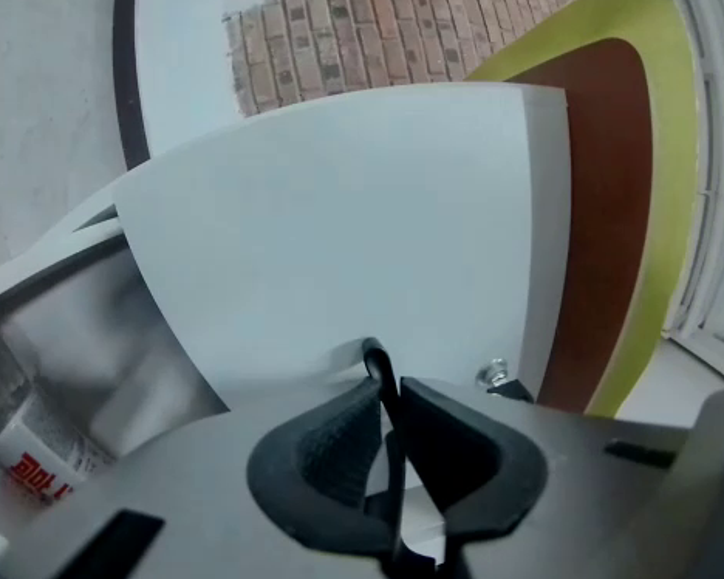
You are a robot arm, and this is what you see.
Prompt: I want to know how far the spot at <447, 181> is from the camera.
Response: 10.7 centimeters

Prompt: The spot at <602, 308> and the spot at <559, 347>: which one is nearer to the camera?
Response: the spot at <602, 308>

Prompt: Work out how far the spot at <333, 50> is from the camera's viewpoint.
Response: 43.2 centimeters

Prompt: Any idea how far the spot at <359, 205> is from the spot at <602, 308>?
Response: 18.6 centimeters

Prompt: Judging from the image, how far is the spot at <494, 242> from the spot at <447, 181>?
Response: 4.9 centimeters

